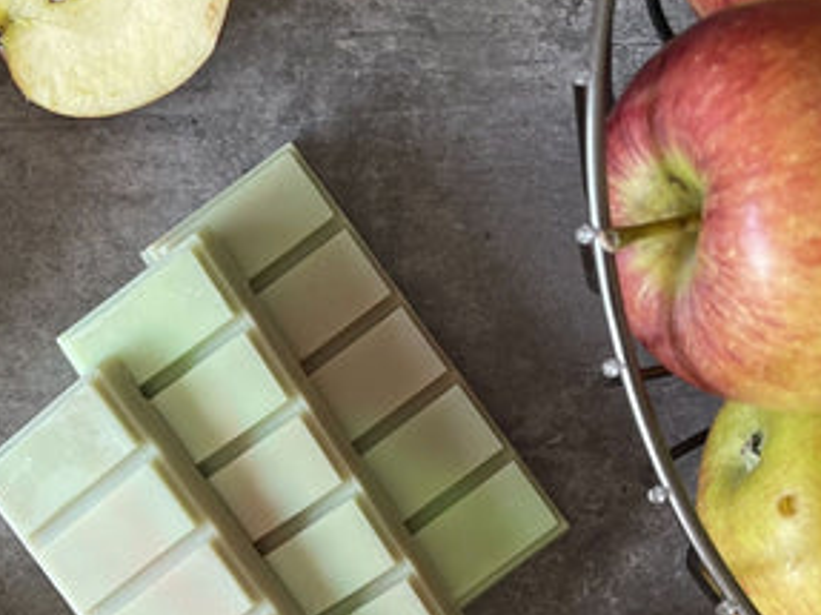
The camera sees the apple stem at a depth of 49.5cm.
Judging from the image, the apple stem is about 2.1cm long.
